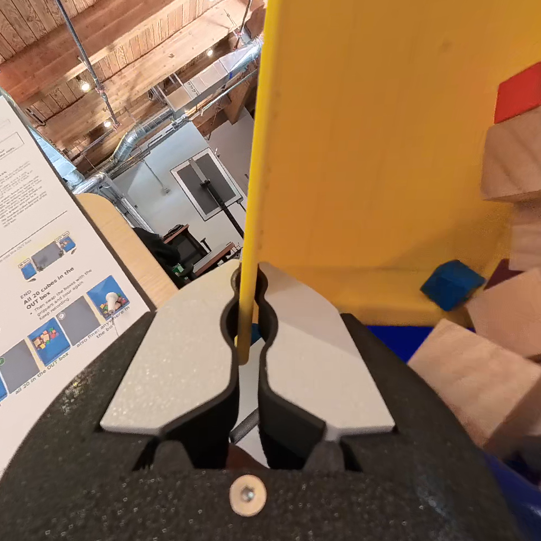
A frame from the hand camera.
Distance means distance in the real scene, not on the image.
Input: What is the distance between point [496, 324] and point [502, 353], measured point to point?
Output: 4.9 centimetres
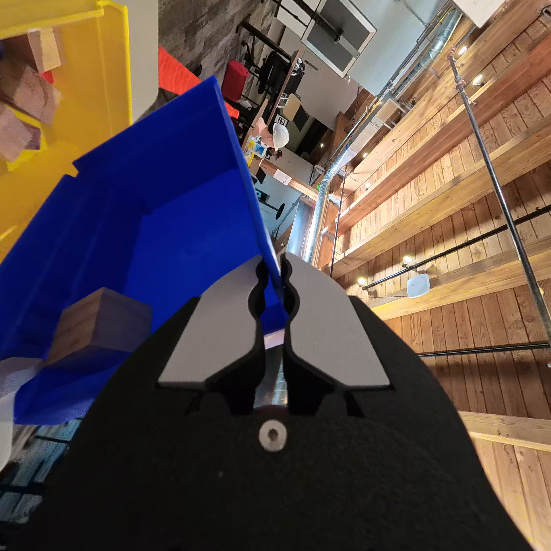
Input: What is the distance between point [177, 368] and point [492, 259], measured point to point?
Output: 273.4 centimetres
